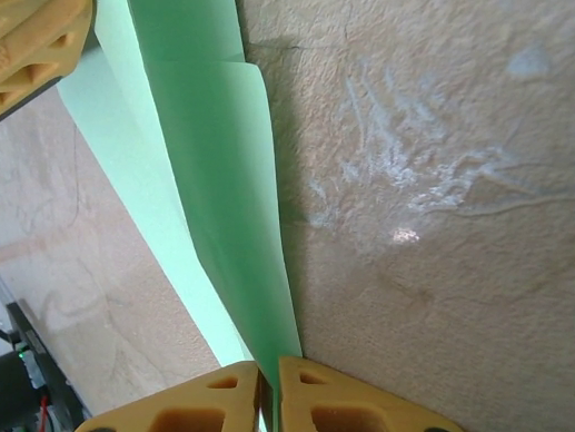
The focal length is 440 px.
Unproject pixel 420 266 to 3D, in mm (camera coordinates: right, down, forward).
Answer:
(18, 7, 62)

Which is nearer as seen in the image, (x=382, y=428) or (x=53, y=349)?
(x=382, y=428)

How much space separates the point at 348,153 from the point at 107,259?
0.434ft

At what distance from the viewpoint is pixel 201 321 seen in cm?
11.7

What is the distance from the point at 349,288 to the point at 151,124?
50 millimetres

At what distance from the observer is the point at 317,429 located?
7.1 cm

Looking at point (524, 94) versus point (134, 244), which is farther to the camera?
point (134, 244)

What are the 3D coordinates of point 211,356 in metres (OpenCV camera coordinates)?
(-0.021, 0.040, 0.123)

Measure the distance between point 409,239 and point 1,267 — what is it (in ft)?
1.73

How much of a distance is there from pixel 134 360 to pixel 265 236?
0.13m

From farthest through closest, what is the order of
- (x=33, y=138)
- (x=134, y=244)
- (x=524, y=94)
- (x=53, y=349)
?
(x=53, y=349)
(x=33, y=138)
(x=134, y=244)
(x=524, y=94)

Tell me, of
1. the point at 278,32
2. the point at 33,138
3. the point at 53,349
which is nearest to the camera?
the point at 278,32

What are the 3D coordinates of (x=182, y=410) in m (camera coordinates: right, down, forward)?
(-0.017, 0.032, 0.071)

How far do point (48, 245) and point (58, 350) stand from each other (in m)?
0.14

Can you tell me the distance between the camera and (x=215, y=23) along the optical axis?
0.07 metres

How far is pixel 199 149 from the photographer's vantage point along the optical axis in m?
0.07

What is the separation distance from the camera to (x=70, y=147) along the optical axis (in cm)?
16.1

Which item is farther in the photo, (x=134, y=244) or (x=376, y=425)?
(x=134, y=244)

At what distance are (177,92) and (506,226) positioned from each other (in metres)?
0.05

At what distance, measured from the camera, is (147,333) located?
0.16 m

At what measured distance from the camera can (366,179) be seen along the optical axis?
0.06 metres

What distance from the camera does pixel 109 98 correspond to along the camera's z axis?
113 mm

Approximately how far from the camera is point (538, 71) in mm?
44
